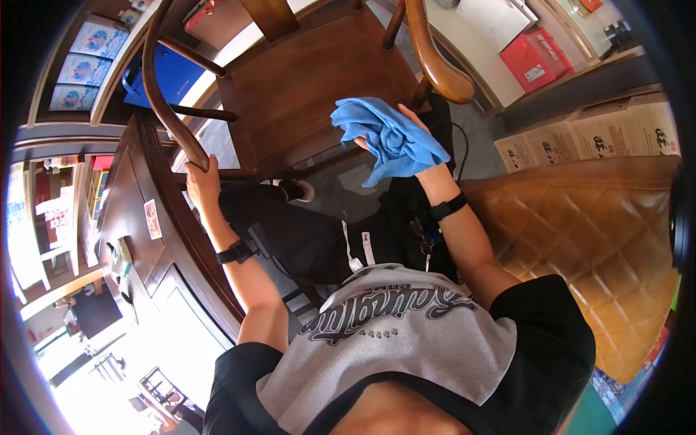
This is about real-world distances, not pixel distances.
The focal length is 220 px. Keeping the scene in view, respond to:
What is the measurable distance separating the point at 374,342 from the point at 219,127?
1.267 meters

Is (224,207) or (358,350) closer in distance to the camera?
(358,350)

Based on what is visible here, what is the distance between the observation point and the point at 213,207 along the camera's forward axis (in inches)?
13.28

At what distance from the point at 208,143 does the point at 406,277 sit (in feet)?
4.007

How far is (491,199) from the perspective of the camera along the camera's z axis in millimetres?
332

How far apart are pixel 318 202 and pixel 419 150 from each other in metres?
0.742

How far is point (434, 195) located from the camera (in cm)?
36.5

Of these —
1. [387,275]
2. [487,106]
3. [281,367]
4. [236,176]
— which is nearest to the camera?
[281,367]

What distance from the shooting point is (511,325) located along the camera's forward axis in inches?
5.52

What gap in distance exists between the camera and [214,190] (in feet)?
1.144

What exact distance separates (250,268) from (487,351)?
35.2 centimetres

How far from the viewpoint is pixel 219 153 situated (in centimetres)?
104.4

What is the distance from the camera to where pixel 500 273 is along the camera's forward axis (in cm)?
24.9

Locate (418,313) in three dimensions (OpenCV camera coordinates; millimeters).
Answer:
(77, 104, 218)

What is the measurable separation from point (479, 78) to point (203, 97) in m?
1.226

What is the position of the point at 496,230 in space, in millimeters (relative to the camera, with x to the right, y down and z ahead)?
(281, 23, 350)

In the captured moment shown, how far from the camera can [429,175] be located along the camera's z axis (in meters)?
0.357

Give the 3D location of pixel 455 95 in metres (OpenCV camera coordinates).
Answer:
(0.190, -0.214, 0.313)

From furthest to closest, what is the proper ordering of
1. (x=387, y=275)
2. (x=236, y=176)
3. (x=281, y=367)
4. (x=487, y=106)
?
(x=487, y=106) → (x=236, y=176) → (x=387, y=275) → (x=281, y=367)

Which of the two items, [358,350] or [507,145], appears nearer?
[358,350]

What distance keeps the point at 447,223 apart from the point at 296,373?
0.323 meters

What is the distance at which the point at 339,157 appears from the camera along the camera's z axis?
37.55 inches
